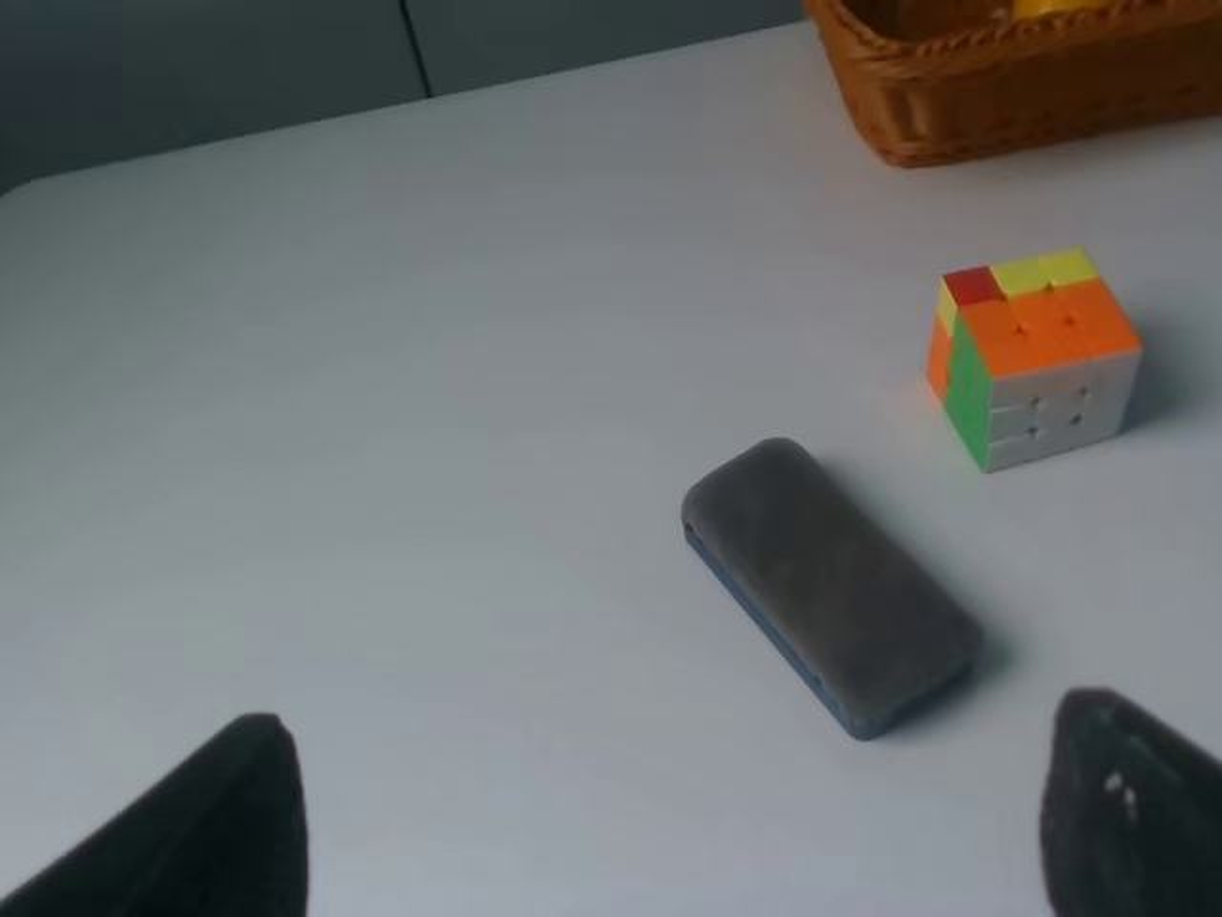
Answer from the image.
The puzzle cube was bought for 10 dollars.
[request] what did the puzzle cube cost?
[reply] The puzzle cube cost 10 dollars.
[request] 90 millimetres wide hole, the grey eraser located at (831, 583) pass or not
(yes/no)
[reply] Yes
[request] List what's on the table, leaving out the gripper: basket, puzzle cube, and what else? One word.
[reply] Eraser
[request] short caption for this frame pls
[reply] Tabletop with a few objects
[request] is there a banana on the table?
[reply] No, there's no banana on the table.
